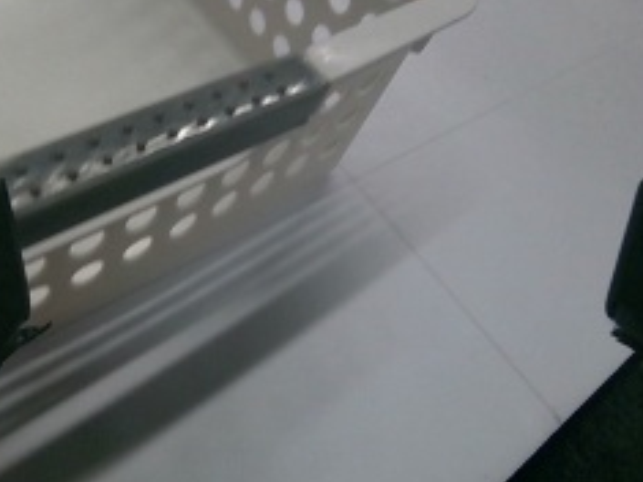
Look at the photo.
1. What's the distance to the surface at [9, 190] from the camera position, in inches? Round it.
About 3 in from the camera.
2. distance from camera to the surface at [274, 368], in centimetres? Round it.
17 cm, roughly.
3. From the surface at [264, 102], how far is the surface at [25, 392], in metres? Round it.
Just about 0.10 m.
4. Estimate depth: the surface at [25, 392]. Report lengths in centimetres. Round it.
The depth is 15 cm.
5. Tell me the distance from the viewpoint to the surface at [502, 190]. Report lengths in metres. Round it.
The depth is 0.24 m.
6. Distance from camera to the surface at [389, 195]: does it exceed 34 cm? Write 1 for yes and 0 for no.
0
